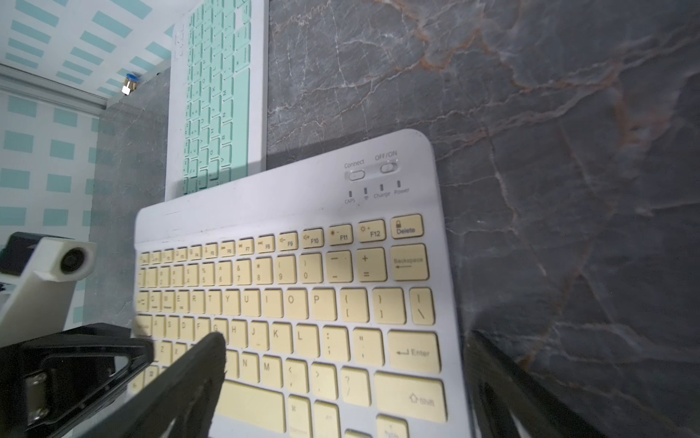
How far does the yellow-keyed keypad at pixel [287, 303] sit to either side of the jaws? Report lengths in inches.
left 1.3 in

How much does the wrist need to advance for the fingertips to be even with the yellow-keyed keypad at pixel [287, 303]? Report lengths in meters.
0.038 m

